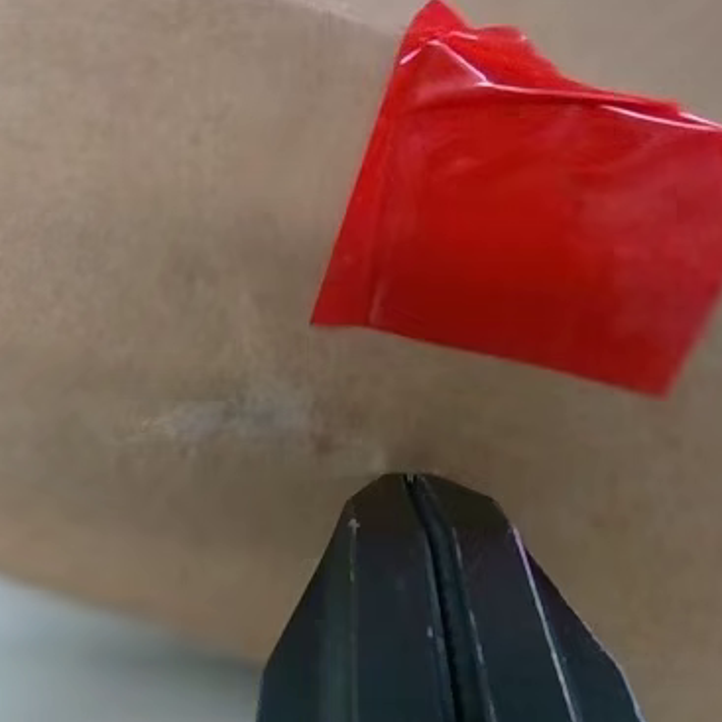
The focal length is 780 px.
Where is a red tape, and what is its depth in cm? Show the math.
Position in the image: (559, 254)
Edges: (363, 157), (719, 294)
Size in the image = sqrt((719 - 363)**2 + (294 - 157)**2) = 381 px
Physical size ~ 4.0 cm
Depth = focal length * physical size / size in the image = 780 * 4.0 / 381 = 8.2 cm
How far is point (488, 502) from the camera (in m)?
0.083
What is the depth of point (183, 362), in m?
0.094
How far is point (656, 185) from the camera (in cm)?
7.8
